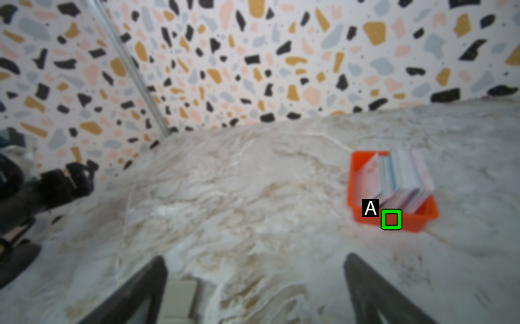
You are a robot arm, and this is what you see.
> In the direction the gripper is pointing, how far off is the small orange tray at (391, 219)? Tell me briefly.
115 mm along the approach axis.
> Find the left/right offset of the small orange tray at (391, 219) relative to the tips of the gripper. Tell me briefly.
Best guess: 177 mm right.
